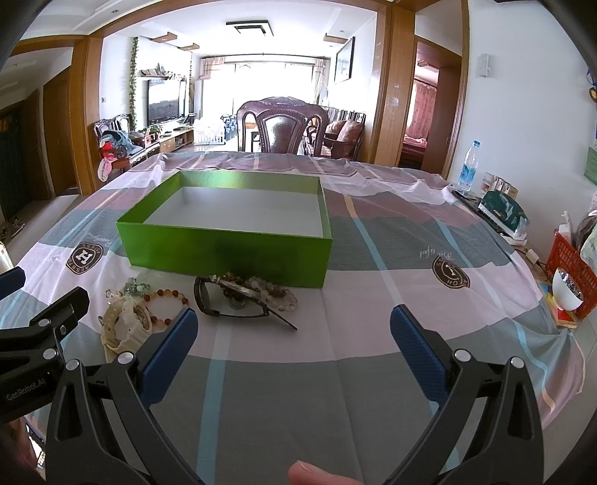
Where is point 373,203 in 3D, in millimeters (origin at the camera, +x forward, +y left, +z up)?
(491, -176, 87)

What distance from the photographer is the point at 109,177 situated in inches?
88.56

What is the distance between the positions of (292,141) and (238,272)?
953 mm

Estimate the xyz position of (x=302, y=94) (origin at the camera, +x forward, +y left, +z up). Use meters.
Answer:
(4.784, -0.190, 3.634)

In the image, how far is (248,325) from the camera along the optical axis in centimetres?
22.5

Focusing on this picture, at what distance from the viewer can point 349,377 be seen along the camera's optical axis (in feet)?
0.602

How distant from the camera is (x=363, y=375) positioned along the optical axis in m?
0.184

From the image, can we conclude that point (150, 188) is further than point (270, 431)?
Yes

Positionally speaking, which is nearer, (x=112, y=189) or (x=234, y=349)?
(x=234, y=349)

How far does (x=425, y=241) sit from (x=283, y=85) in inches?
226.08

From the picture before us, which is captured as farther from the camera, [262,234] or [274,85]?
[274,85]

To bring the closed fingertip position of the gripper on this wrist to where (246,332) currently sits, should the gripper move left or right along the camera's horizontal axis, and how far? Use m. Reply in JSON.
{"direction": "left", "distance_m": 0.051}

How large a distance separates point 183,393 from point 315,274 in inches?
7.51

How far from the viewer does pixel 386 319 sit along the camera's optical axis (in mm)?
242

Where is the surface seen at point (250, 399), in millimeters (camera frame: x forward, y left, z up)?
(160, 38, -133)

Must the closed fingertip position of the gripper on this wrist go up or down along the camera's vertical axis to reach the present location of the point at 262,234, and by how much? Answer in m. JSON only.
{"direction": "up", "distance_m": 0.045}

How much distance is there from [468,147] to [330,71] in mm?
4910

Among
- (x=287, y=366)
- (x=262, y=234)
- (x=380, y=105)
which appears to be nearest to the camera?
(x=287, y=366)

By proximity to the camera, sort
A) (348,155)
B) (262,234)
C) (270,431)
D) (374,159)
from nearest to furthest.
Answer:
(270,431)
(262,234)
(374,159)
(348,155)

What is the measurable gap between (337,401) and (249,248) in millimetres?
177

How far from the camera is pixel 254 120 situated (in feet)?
3.302

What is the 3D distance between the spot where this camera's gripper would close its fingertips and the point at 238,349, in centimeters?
11.2

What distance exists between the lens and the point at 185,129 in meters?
3.961

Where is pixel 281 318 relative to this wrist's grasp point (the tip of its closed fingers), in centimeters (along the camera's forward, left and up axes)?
(10.0, 1.5, -4.2)

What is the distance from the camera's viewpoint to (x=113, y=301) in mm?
194

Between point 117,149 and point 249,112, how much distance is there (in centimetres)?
236.0

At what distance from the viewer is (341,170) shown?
706 millimetres
